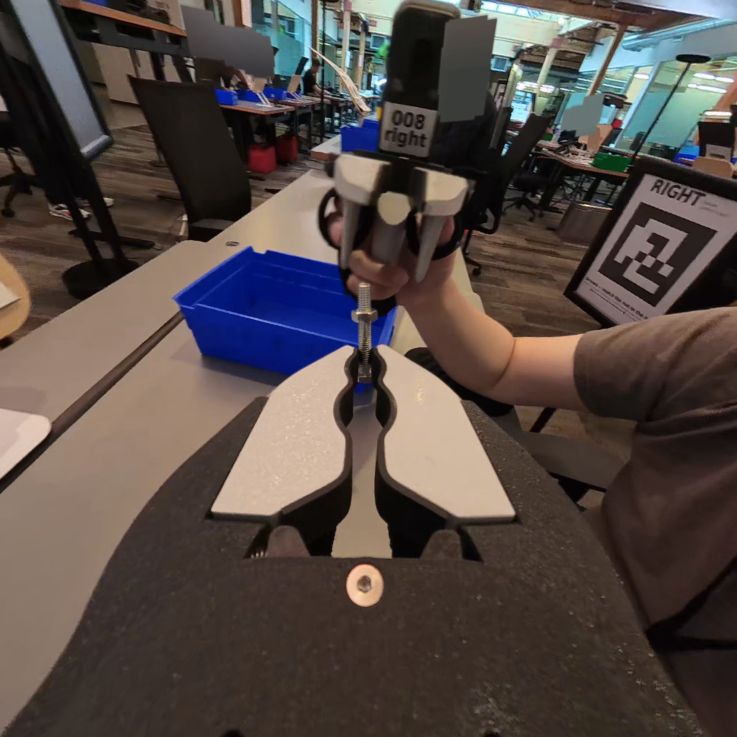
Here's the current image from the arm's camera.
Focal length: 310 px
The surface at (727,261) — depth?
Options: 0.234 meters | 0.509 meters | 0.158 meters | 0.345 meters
0.509 meters
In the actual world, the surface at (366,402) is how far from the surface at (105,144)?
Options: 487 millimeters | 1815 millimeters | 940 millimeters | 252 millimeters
940 millimeters
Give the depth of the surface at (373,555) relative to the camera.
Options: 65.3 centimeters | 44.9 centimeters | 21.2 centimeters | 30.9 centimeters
30.9 centimeters
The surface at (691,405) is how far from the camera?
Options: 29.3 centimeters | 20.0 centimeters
29.3 centimeters
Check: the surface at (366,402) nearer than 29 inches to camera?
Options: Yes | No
Yes
